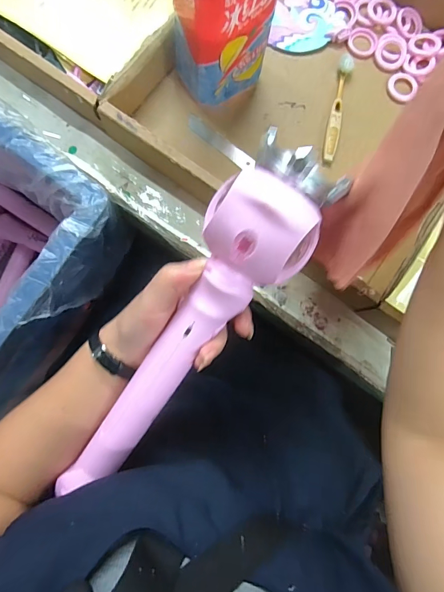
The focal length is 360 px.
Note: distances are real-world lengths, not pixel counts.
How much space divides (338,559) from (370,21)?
1.895ft

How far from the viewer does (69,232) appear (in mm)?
374

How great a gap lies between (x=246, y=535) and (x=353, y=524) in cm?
23.6

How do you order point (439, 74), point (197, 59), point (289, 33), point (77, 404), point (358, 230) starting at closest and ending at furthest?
point (439, 74) → point (358, 230) → point (77, 404) → point (197, 59) → point (289, 33)

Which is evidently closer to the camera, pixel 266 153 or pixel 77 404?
pixel 266 153

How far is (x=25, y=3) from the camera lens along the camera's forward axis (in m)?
0.375

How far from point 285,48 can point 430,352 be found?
391 millimetres

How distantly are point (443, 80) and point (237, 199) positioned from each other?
0.480 ft

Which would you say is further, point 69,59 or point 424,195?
point 69,59

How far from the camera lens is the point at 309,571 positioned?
23.8cm

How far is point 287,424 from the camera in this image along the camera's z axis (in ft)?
1.505

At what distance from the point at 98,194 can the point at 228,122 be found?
175 mm

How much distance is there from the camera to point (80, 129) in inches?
16.35

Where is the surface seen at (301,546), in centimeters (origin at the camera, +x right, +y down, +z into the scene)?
(5.8, 18.4, 26.5)

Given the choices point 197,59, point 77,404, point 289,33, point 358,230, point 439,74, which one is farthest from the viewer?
point 289,33

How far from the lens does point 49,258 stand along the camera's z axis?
365 millimetres

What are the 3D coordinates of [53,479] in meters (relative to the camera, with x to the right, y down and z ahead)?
(-0.153, 0.168, 0.328)

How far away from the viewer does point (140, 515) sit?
24.1cm

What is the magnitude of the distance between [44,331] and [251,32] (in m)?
0.405

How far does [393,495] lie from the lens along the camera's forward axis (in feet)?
0.917

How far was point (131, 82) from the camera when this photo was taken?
380 mm

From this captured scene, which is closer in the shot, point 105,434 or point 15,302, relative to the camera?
point 105,434

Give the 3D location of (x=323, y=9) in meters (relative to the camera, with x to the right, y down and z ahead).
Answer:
(0.126, -0.353, 0.443)
